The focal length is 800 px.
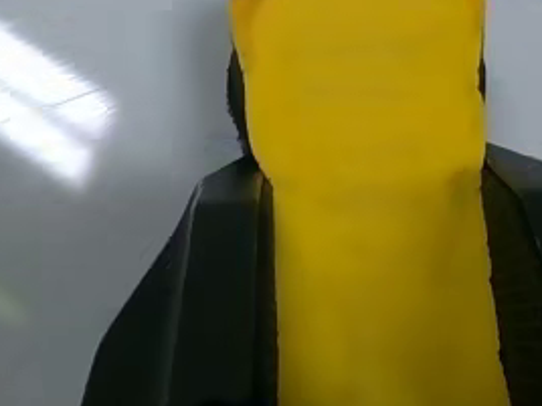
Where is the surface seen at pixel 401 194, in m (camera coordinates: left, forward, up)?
(-0.014, 0.088, 0.001)

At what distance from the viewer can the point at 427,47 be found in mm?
93

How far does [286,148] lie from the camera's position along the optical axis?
0.089 meters

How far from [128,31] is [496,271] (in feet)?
0.203

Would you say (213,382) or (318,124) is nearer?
(213,382)

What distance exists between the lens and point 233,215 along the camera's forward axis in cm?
8.1

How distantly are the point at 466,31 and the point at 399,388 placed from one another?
43 millimetres

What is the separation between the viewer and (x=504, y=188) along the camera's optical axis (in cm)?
8.4

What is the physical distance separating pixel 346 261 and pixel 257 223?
0.45 inches

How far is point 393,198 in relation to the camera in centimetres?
8.8

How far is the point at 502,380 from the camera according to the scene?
8.3cm

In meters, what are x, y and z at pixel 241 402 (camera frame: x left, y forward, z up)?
(0.002, 0.063, -0.015)

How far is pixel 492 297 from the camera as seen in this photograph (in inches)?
3.38

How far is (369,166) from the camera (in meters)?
0.089

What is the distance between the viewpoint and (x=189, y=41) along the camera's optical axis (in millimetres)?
114

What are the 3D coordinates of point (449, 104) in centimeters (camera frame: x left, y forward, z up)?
(-2.1, 9.1, 1.2)

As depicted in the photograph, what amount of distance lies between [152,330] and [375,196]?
0.098 ft
